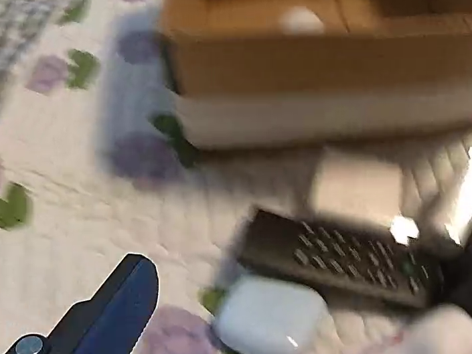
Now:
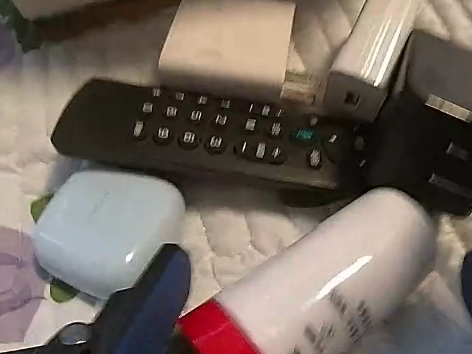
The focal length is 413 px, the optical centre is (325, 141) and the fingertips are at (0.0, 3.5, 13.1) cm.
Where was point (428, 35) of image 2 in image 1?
out of view
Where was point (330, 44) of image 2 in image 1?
[422, 198]
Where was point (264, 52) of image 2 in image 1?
[381, 205]
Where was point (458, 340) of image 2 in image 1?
out of view
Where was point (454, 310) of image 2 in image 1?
out of view
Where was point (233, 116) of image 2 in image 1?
[363, 252]
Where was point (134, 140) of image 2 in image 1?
[298, 264]
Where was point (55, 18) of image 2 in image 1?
[217, 150]
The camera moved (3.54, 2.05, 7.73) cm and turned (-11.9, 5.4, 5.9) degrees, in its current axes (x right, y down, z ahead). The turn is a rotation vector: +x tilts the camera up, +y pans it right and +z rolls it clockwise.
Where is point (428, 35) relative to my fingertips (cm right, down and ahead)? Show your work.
Same point in image 1: out of view, so can't triangulate
Depth ≈ 15.5 cm
Right of the camera ≈ 4.0 cm
Down from the camera ≈ -4.2 cm
From the fingertips = (right, down, depth) - fingertips = (4.0, -4.2, 15.5) - (0.0, 3.5, 13.1) = (4.0, -7.7, 2.4) cm
Would the fingertips close on that exact spot? no
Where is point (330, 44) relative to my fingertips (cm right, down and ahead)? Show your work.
Same point in image 1: (422, 198)
Lens distortion: small
Without the rotation = (422, 198) rotated by (11.9, -5.4, -5.9) degrees = (382, 104)
Disparity in y = 104 - 44 = 60 px
Pixels from centre = 104 - 141 = -37 px
Depth = (focal length * move down - pixels from centre * move ahead) / disparity = (413 * 2.05 - (-37) * 7.73) / 60 = (846.65 - (-286.01)) / 60 = 1132.66 / 60 = 18.9 cm
Right of the camera = (x - centre x) * depth / focal length = (330 - 325) * 18.9 / 413 = 0.2 cm
Down from the camera = (y - centre y) * depth / focal length = (44 - 141) * 18.9 / 413 = -4.4 cm
From the fingertips = (right, down, depth) - fingertips = (0.2, -4.4, 18.9) - (0.0, 3.5, 13.1) = (0.2, -7.9, 5.8) cm
Would the fingertips close on that exact spot? no
